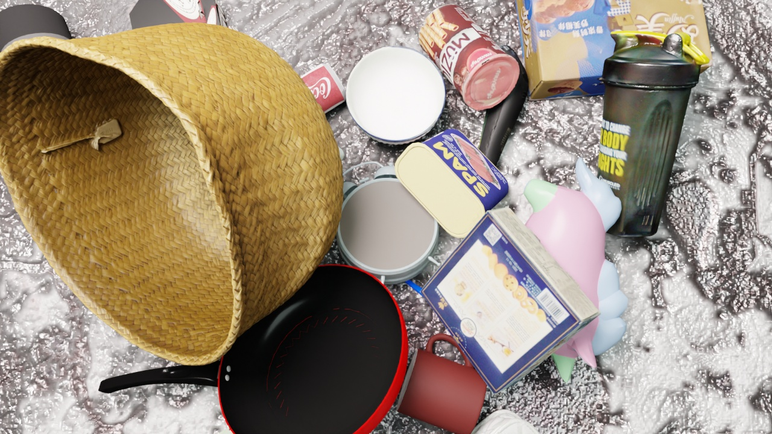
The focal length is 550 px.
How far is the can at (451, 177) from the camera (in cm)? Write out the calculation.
Edge pixels: (412, 143), (484, 215)
Actual size across the line of sight: about 11.8 cm
Apparent size = sqrt((484 - 412)^2 + (215 - 143)^2) = 102 px
Distance from the camera = focal length * actual size / apparent size = 550 * 11.8 / 102 = 63.6 cm
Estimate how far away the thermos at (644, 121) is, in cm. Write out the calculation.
Edge pixels: (658, 33), (612, 234)
Actual size across the line of sight: about 23.1 cm
Apparent size = sqrt((658 - 612)^2 + (234 - 33)^2) = 206 px
Distance from the camera = focal length * actual size / apparent size = 550 * 23.1 / 206 = 61.7 cm
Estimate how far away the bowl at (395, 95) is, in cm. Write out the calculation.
Edge pixels: (346, 95), (445, 95)
Actual size across the line of sight: about 12.2 cm
Apparent size = 445 - 346 = 99 px
Distance from the camera = focal length * actual size / apparent size = 550 * 12.2 / 99 = 67.8 cm
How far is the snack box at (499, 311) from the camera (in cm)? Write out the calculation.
Edge pixels: (458, 245), (550, 355)
Actual size across the line of sight: about 15.3 cm
Apparent size = sqrt((550 - 458)^2 + (355 - 245)^2) = 143 px
Distance from the camera = focal length * actual size / apparent size = 550 * 15.3 / 143 = 58.8 cm
